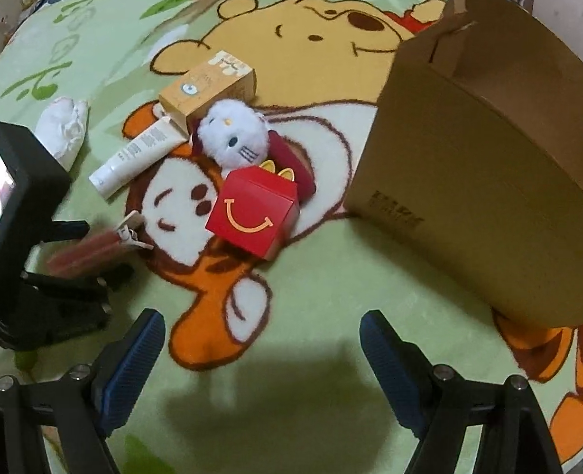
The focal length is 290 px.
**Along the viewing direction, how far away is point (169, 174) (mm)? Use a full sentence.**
From the lens, point (169, 174) is about 246mm away.

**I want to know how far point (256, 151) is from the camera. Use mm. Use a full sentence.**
Looking through the camera, point (256, 151) is about 214mm away.

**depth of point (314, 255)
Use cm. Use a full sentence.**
The distance between the lens and point (314, 255) is 22.2cm.

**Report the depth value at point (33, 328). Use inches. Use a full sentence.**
Point (33, 328) appears at a camera distance of 4.2in.

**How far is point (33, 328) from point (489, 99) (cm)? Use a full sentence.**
In the real scene, point (33, 328) and point (489, 99) are separated by 37.1cm, point to point.

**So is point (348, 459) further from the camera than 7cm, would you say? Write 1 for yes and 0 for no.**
1

